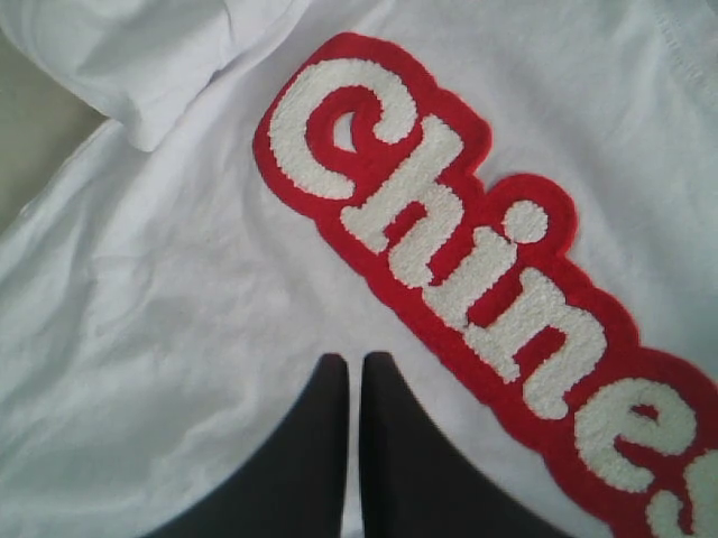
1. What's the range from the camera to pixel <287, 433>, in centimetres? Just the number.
8.3
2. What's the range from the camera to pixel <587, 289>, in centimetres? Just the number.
22.5
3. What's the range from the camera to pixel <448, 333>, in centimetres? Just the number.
23.6
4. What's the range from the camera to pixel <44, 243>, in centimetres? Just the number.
29.6
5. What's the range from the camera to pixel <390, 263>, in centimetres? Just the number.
24.6
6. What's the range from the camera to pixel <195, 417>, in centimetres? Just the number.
26.2
